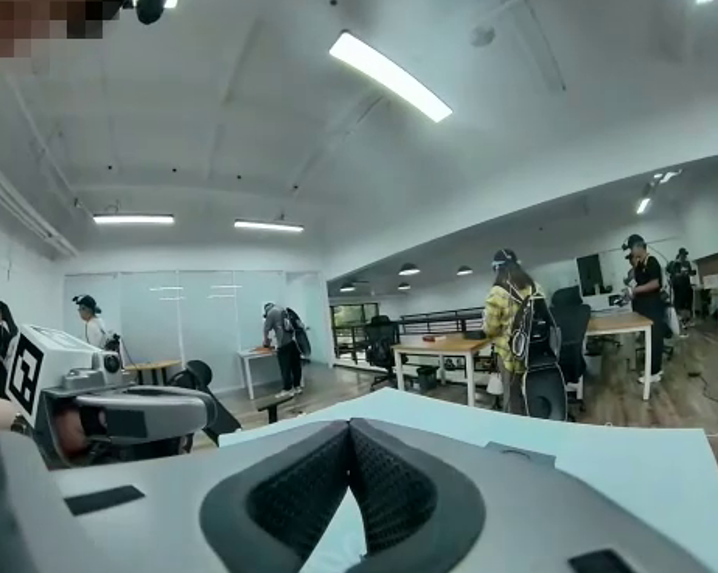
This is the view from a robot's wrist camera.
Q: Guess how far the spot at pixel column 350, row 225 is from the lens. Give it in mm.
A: 4993
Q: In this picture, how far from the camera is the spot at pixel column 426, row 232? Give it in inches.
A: 139.2
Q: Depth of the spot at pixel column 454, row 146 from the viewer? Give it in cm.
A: 297.7
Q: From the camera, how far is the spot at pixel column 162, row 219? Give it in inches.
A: 109.2
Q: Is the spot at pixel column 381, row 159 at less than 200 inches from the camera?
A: yes
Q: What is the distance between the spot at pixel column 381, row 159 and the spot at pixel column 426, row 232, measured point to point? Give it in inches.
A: 60.4
